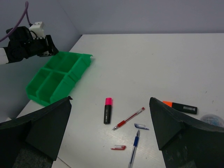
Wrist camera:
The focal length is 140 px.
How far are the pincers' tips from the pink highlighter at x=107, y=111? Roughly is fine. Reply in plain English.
I estimate 39 cm.
